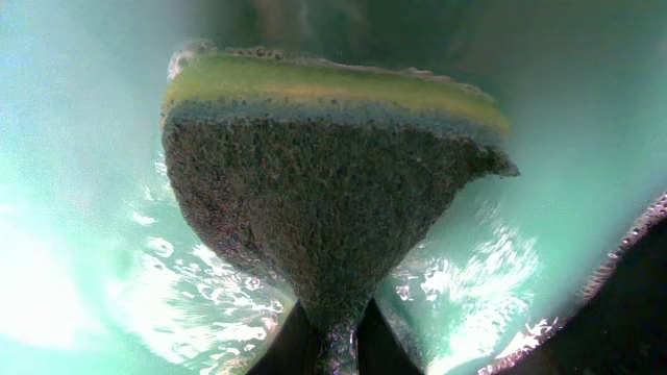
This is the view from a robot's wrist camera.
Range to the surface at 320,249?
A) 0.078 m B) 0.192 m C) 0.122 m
A

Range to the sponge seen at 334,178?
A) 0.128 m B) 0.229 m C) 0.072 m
C

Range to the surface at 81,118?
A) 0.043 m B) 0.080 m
B

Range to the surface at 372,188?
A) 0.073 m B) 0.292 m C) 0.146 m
A

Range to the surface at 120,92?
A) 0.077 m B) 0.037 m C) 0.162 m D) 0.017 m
A

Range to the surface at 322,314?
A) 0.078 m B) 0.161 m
A

